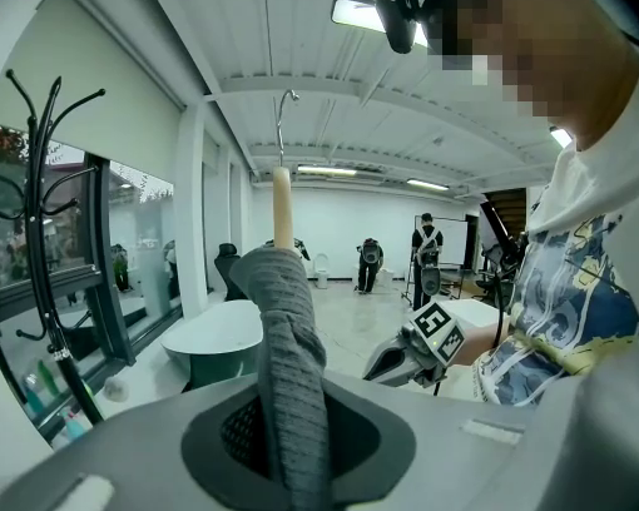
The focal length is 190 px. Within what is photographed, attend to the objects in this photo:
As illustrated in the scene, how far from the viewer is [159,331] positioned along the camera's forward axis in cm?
120.9

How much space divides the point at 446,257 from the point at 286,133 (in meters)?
3.813

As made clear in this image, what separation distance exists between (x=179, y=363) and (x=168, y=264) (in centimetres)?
114.4

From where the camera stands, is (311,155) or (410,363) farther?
(311,155)

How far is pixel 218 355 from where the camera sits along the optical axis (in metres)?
0.894

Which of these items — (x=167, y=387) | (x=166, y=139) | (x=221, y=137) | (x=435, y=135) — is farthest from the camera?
(x=435, y=135)

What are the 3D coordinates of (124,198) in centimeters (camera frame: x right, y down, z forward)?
(-132.0, -44.9, 90.0)

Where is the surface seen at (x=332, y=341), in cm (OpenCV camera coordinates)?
(17.6, 102.7, 213.5)

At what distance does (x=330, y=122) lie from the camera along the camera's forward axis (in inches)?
99.60

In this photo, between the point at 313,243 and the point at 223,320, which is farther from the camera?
the point at 313,243

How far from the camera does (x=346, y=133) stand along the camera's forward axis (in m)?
2.866

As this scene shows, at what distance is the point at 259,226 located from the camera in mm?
4407

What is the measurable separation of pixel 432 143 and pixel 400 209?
2190 mm

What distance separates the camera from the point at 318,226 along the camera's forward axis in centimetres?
467.3

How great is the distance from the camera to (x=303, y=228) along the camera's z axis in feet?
15.160

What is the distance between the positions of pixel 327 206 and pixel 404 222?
6.963ft

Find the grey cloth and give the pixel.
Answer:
[295,400]

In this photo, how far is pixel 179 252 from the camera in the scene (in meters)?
1.472
